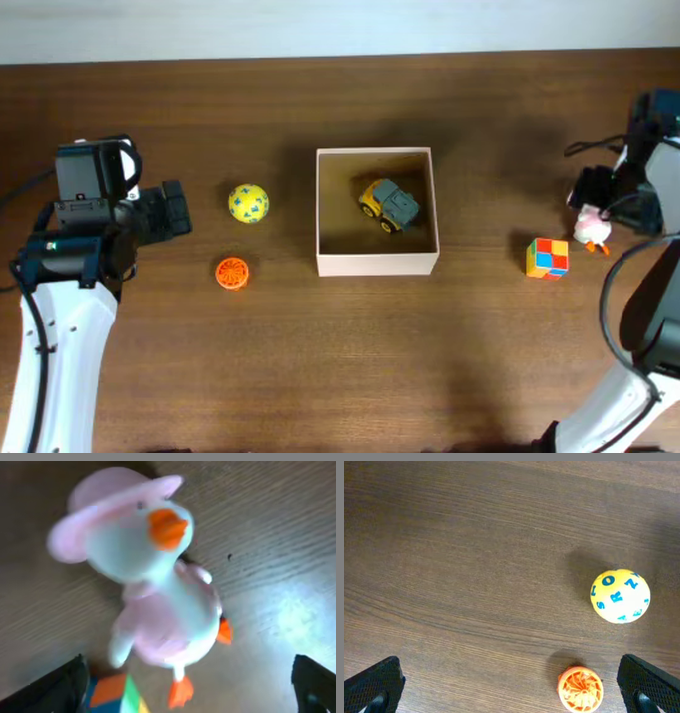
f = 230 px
Input: Compute the lateral displacement of the duck at (159, 594) from the center of the fingertips. In inches, please.
Output: 0.5 left
Input: vertical gripper-frame offset to the duck at (159, 594) (inches)?
Output: 1.0 up
Input: Along the approach direction, how far must the gripper still advance to reach the duck at (159, 594) (inches)? Just the number.
Output: 0.8
